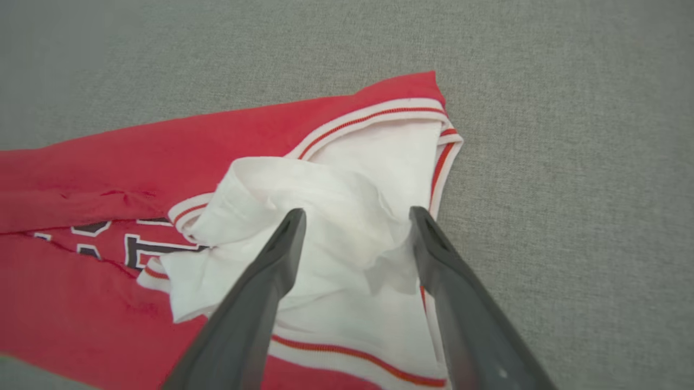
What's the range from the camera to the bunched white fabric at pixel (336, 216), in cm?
Around 12.3 cm.
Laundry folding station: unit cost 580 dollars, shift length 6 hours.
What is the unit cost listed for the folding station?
580 dollars
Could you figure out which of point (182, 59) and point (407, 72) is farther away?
I think point (182, 59).
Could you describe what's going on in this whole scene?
A red and white piece of cloth with striped trim and partly hidden black lettering lies folded on a plain grey surface. Its white part is bunched up in the middle, and two dark gripper fingers reach in over it from below.
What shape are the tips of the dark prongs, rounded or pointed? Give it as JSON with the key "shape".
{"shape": "rounded"}
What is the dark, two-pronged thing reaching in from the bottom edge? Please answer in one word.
Gripper
